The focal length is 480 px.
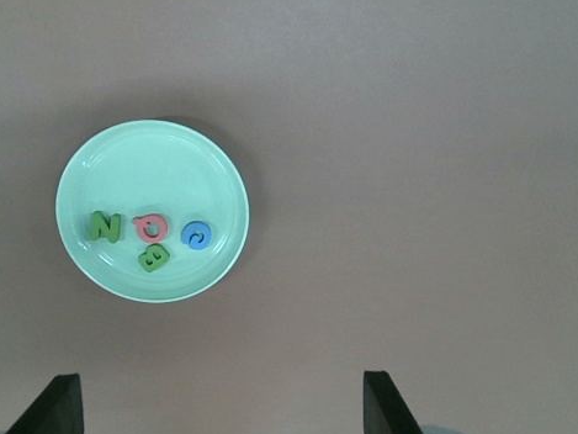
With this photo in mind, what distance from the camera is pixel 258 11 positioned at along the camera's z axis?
462mm

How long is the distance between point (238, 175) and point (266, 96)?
0.087 m

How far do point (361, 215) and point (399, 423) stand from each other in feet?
1.399

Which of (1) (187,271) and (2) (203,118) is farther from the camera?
(1) (187,271)

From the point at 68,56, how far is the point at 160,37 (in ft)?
0.308

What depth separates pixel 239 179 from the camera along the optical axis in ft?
1.588

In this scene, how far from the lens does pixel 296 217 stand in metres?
0.532

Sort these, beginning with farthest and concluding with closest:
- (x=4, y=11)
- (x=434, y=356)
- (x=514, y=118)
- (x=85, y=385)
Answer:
(x=434, y=356) > (x=85, y=385) > (x=514, y=118) > (x=4, y=11)

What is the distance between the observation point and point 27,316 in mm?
531

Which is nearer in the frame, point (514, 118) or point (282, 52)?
point (282, 52)

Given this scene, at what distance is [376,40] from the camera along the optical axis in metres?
0.484

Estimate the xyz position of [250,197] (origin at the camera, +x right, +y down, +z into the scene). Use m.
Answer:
(-0.042, -0.021, 0.519)

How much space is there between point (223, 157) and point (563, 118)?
36.9 cm

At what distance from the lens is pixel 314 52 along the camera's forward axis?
480 mm

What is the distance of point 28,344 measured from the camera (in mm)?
542

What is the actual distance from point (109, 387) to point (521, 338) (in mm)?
512

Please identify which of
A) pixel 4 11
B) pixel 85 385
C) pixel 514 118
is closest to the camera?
pixel 4 11

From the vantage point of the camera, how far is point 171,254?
524 millimetres

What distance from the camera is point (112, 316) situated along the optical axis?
543mm

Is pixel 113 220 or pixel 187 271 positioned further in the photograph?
pixel 187 271

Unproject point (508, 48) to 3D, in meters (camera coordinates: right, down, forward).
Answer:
(0.225, -0.174, 0.501)

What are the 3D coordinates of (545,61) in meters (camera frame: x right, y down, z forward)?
(0.266, -0.163, 0.510)

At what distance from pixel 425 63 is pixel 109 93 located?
0.325m
